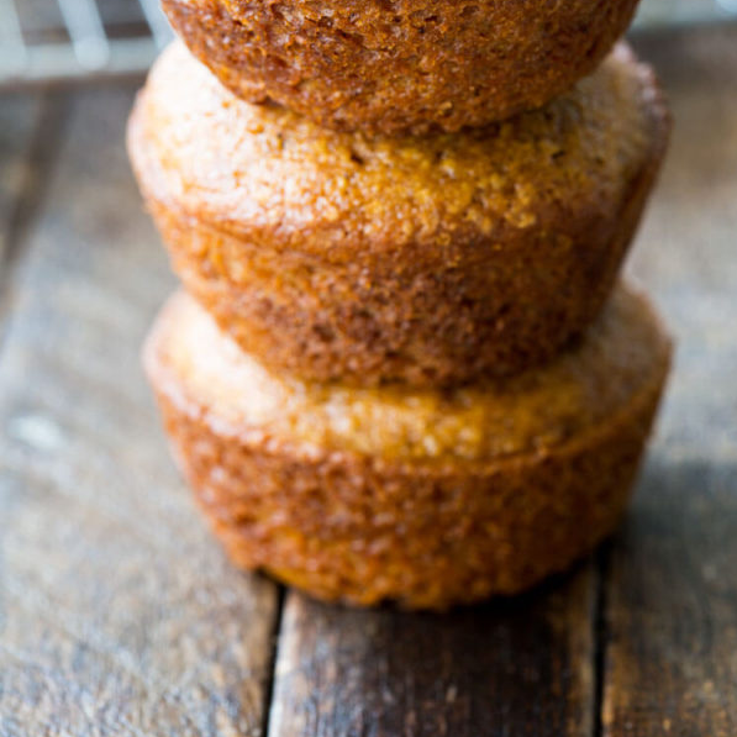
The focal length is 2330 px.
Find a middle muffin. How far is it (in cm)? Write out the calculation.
Pixel: (396, 225)
Edge pixels: (154, 217), (635, 229)
Size in the image = √((635 - 154)² + (229 - 217)²) = 481 px
Physical size ≈ 6.1 cm
Depth = focal length · physical size / size in the image = 2330 · 6.1 / 481 = 29.5 cm
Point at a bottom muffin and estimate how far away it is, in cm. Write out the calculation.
Pixel: (409, 461)
Edge pixels: (183, 466), (640, 457)
Size in the image = √((640 - 183)² + (466 - 457)²) = 457 px
Physical size ≈ 6.2 cm
Depth = focal length · physical size / size in the image = 2330 · 6.2 / 457 = 31.6 cm
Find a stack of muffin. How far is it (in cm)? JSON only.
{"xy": [403, 141], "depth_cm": 29.4}
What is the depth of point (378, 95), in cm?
28.2
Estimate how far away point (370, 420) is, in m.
0.311
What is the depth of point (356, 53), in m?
0.277
